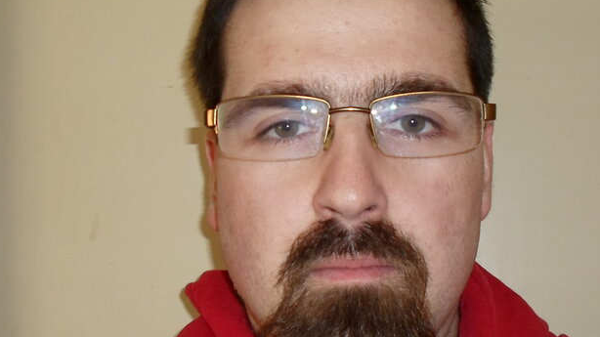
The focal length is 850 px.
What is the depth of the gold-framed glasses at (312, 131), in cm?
46.4
